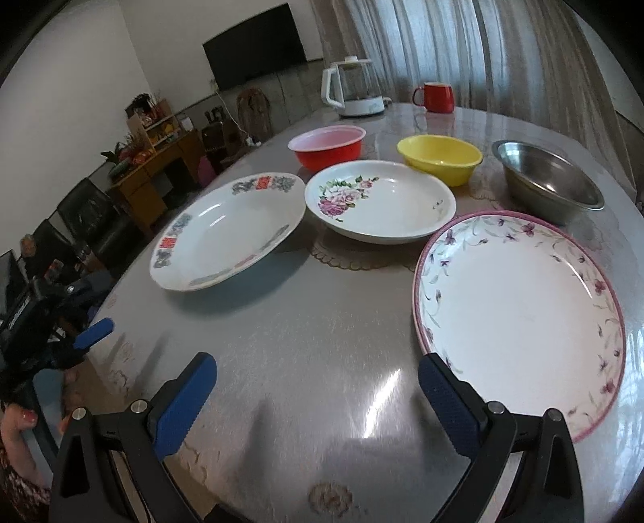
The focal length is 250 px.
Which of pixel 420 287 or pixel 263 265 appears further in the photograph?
pixel 263 265

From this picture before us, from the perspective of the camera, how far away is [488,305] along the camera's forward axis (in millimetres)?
151

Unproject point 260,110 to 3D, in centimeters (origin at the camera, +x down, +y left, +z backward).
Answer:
(-157.9, 52.1, -185.6)

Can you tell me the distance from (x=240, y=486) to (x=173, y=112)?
3504 millimetres

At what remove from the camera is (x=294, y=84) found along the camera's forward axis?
5.300ft

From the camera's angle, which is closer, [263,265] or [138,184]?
[263,265]

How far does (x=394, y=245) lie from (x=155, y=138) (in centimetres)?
329.7

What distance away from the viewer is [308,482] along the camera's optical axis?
0.371ft

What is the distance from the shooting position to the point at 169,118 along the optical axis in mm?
2187

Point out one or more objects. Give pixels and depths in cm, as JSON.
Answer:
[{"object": "red mug", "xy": [436, 96], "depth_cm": 47.3}, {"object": "kettle", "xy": [354, 88], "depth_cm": 49.7}, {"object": "pink-rimmed plate", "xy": [519, 314], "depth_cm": 13.8}, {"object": "rose plate", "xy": [380, 200], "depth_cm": 25.8}]

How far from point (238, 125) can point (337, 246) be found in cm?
254.2

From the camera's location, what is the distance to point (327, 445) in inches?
5.01

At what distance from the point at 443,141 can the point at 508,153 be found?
10.2cm

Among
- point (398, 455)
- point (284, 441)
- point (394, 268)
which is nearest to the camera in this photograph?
point (398, 455)

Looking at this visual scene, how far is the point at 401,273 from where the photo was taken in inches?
7.81

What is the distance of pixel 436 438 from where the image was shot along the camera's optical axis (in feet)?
0.371

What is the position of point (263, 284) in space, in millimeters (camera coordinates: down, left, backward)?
(3, 50, -228)

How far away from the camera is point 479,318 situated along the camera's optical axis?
147 mm
